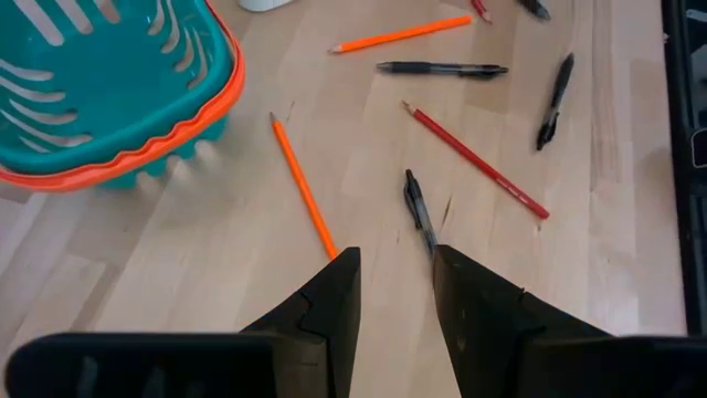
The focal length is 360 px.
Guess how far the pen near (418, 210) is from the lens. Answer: Maybe 31.4 cm.
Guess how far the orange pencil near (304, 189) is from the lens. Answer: Maybe 31.3 cm.
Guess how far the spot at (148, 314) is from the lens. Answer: Maybe 26.7 cm.
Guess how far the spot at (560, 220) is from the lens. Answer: Maybe 33.3 cm.
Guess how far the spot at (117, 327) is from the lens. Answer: Maybe 26.2 cm.
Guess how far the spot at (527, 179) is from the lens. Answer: Maybe 34.4 cm.
